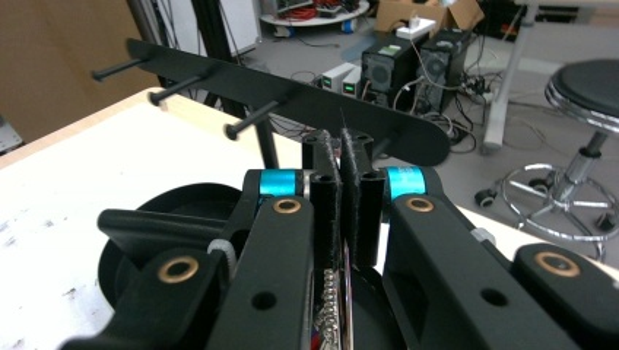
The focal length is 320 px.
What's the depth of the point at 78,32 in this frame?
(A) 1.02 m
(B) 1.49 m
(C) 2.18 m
(B)

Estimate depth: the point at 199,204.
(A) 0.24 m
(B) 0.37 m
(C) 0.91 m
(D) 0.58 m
(B)

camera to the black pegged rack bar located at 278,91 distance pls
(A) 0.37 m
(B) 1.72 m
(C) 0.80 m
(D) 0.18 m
(D)

